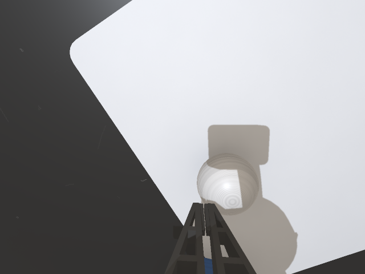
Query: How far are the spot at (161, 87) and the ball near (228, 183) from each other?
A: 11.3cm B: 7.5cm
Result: B
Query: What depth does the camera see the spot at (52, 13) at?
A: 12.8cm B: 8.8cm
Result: A
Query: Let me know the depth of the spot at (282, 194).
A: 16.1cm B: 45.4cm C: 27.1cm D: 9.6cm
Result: A
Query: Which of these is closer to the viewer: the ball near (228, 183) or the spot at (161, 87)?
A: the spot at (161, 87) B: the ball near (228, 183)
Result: B
